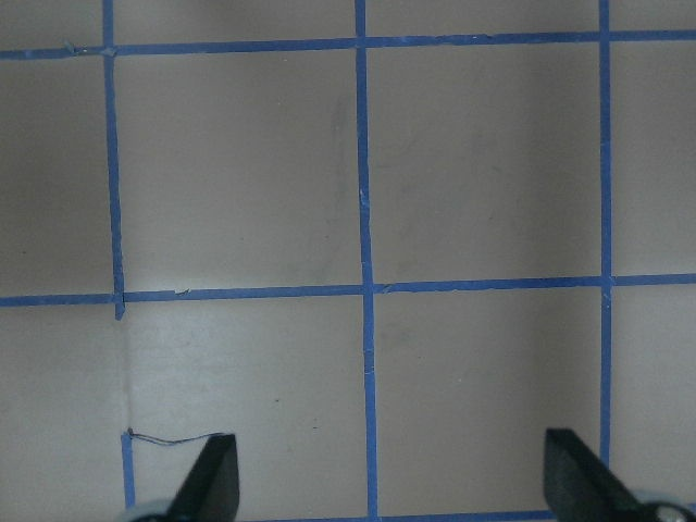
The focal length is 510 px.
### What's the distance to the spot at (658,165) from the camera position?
19.6 in.

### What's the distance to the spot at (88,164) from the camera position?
19.4 in.

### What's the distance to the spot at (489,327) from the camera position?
20.0 in.

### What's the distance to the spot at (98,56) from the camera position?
19.2 in.

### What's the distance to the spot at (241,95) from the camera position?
19.3 in.

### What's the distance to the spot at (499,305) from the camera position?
20.0 in.

